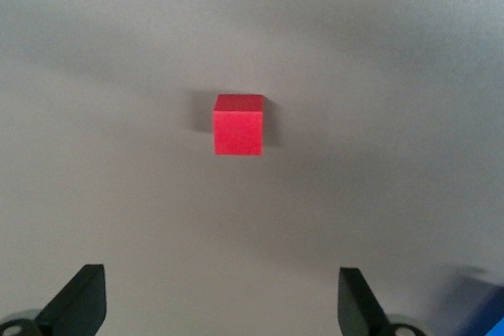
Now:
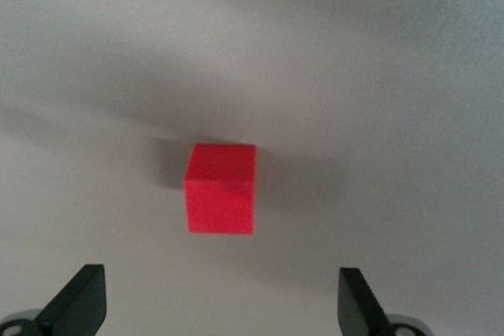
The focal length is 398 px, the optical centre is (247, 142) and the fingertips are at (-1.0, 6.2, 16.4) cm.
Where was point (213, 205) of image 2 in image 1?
[233, 131]
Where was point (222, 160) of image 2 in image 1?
[239, 102]
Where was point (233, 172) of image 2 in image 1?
[248, 107]
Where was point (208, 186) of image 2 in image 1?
[229, 116]
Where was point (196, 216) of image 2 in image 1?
[220, 139]
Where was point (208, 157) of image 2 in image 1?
[228, 100]
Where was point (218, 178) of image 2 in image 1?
[237, 110]
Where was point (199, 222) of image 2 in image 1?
[222, 144]
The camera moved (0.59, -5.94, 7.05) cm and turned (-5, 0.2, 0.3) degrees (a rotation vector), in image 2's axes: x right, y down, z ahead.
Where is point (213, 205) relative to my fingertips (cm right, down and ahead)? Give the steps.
Match in image 1: (233, 131)
Lens distortion: small
With the camera's turn undone = (233, 131) rotated by (5, -0.2, -0.3) degrees = (231, 96)
Shift in y = 96 - 205 = -109 px
Pixels from centre = 96 - 142 = -46 px
Depth = (focal length * move down - pixels from centre * move ahead) / shift = (398 * (-5.94) - (-46) * 7.05) / (-109) = (-2364.12 - (-324.3)) / (-109) = -2039.82 / (-109) = 18.7 cm
Right of the camera = (x - centre x) * depth / focal length = (213 - 247) * 18.7 / 398 = -1.6 cm
Down from the camera = (y - centre y) * depth / focal length = (205 - 142) * 18.7 / 398 = 3.0 cm
From the fingertips = (right, down, depth) - fingertips = (-1.6, 3.0, 18.7) - (-1.0, 6.2, 16.4) = (-0.6, -3.2, 2.3) cm
Between the fingers? no
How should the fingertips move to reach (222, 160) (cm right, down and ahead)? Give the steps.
Match in image 1: (239, 102)
Lens distortion: small
With the camera's turn undone = (239, 102) rotated by (5, -0.2, -0.3) degrees = (237, 67)
Shift in y = 67 - 160 = -93 px
Pixels from centre = 67 - 142 = -75 px
Depth = (focal length * move down - pixels from centre * move ahead) / shift = (398 * (-5.94) - (-75) * 7.05) / (-93) = (-2364.12 - (-528.75)) / (-93) = -1835.37 / (-93) = 19.7 cm
Right of the camera = (x - centre x) * depth / focal length = (222 - 247) * 19.7 / 398 = -1.2 cm
Down from the camera = (y - centre y) * depth / focal length = (160 - 142) * 19.7 / 398 = 0.9 cm
From the fingertips = (right, down, depth) - fingertips = (-1.2, 0.9, 19.7) - (-1.0, 6.2, 16.4) = (-0.2, -5.3, 3.3) cm
Between the fingers? no
